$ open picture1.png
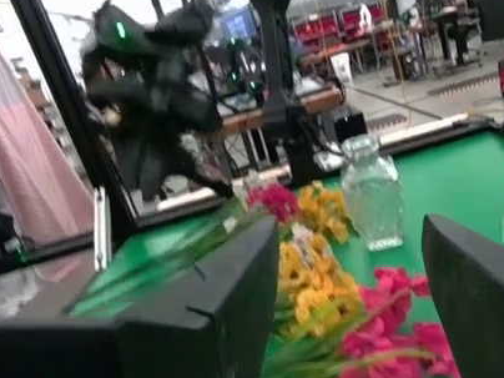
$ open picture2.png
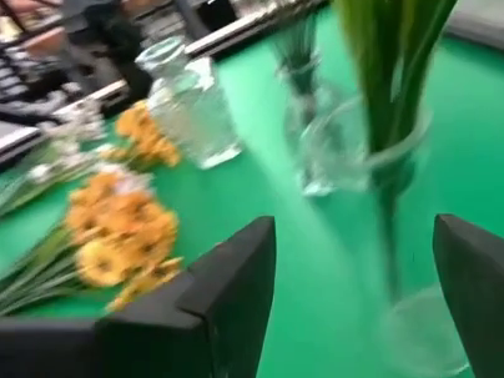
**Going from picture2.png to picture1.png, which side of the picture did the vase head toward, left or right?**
right

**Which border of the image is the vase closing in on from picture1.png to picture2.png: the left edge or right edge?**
left edge

